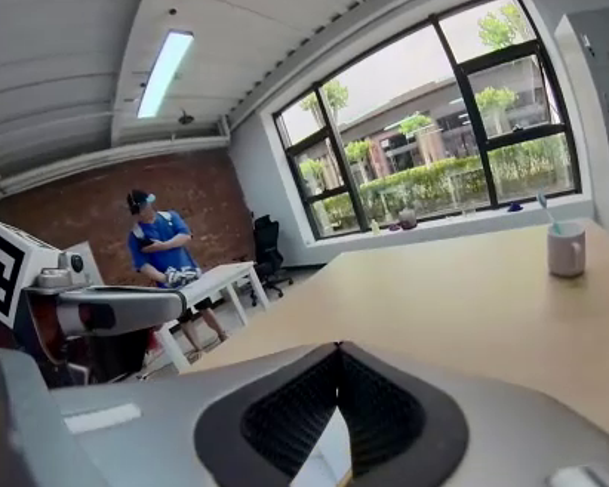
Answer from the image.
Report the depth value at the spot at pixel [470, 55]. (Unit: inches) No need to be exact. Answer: 52
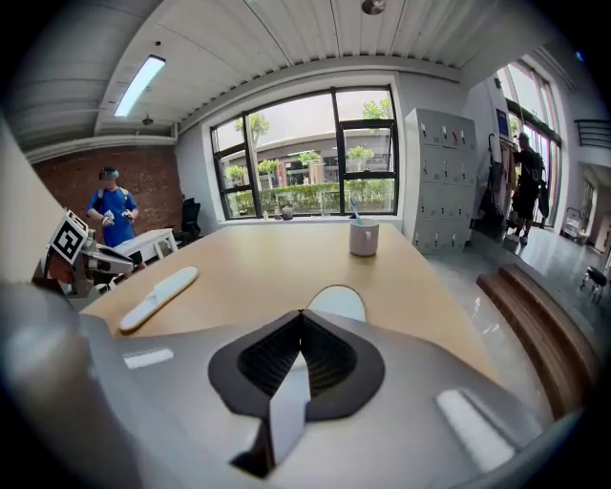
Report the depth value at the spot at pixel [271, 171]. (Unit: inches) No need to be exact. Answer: 94
